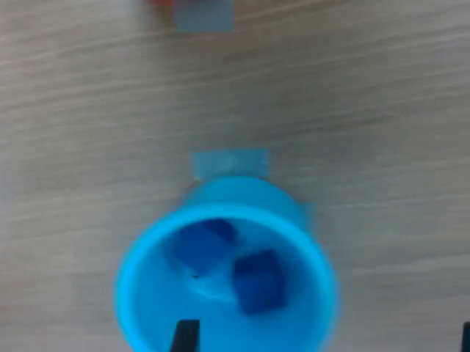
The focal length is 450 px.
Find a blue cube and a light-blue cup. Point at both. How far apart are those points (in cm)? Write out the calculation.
Blue cube: at (258, 279), depth ≈ 25.0 cm
Light-blue cup: at (158, 295), depth ≈ 24.4 cm
Offset across the image ≈ 5.5 cm
Depth offset = 25.0 − 24.4 = 0.6 cm
Straight-line distance = √(offset across the image² + depth offset²) = √(5.5² + 0.6²) = 5.5 cm
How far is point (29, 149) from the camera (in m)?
0.268
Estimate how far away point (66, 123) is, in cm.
26.1
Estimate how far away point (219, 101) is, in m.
0.251
